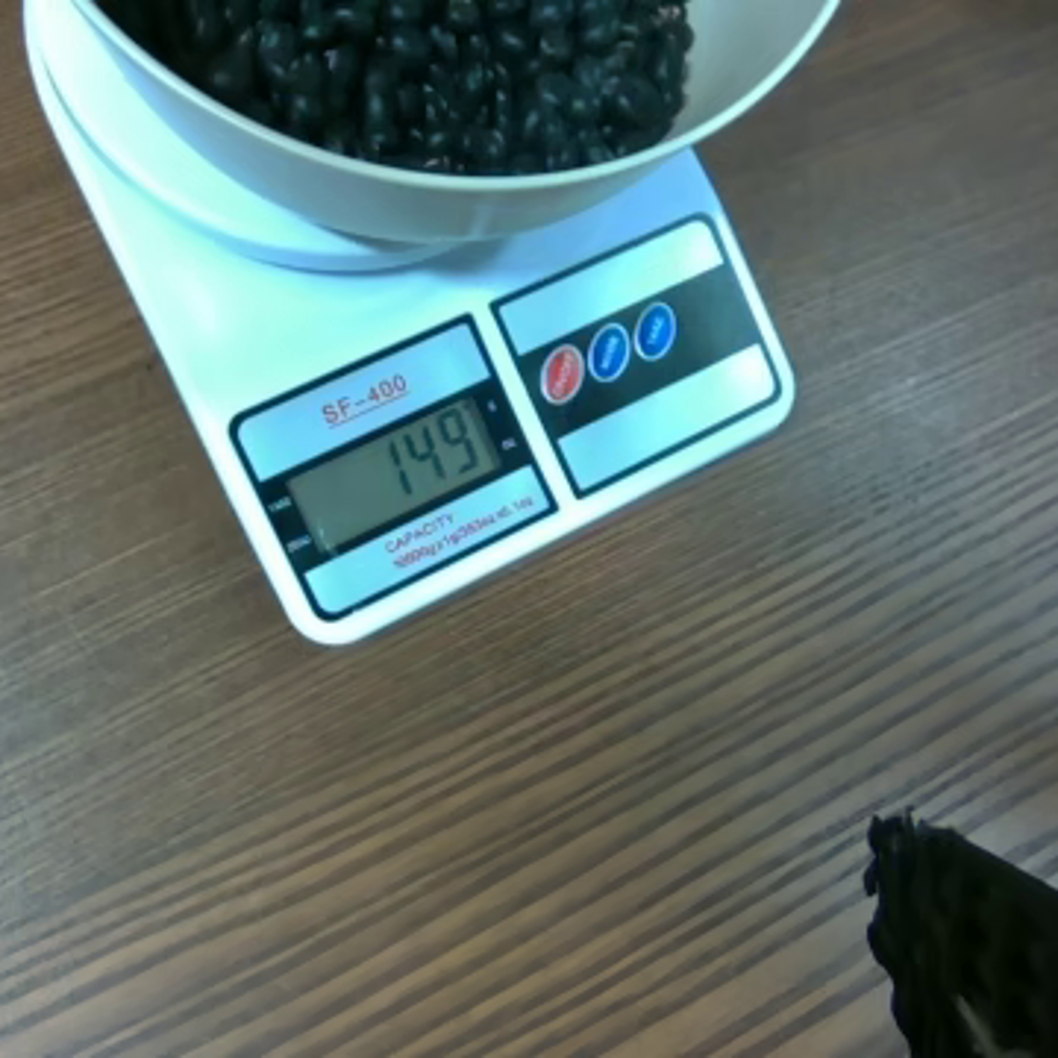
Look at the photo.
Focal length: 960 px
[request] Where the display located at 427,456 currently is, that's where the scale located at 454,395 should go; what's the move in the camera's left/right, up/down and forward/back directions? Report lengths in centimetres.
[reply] left by 0.7 centimeters / down by 1.6 centimeters / back by 0.2 centimeters
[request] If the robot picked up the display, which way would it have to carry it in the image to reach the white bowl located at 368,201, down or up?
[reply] up
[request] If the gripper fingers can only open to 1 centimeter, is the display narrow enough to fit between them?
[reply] no
